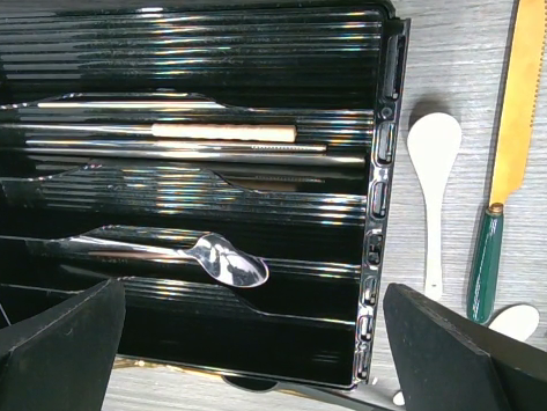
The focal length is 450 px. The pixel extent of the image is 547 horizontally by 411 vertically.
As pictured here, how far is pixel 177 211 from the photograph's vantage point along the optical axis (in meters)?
0.279

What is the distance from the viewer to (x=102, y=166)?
27.0 cm

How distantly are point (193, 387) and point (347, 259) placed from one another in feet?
0.735

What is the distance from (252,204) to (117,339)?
137 millimetres

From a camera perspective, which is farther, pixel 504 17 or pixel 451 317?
pixel 504 17

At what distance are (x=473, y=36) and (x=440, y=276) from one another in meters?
0.138

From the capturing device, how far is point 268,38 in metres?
0.218

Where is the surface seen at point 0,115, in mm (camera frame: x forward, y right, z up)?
(265, -162, 54)

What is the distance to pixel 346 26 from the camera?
0.208 m

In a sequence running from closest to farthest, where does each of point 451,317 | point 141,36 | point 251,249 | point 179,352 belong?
point 451,317
point 141,36
point 251,249
point 179,352

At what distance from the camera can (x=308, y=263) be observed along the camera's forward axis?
24.6 cm

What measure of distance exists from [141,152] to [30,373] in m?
0.189

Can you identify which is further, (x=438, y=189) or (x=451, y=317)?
(x=438, y=189)

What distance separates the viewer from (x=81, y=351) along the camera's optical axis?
0.111 metres

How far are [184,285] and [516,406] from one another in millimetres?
250

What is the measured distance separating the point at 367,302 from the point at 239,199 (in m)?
0.092

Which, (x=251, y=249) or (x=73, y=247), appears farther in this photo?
(x=73, y=247)

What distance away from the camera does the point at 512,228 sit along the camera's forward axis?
25.4 centimetres

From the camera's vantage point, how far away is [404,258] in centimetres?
27.7

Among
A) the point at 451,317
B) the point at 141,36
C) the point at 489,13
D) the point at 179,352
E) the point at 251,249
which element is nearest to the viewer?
the point at 451,317

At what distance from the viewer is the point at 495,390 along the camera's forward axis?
0.078m

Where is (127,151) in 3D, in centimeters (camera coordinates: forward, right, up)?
(26.3, -8.5, 3.1)

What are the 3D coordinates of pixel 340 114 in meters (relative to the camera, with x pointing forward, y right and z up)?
(0.228, 0.033, 0.045)
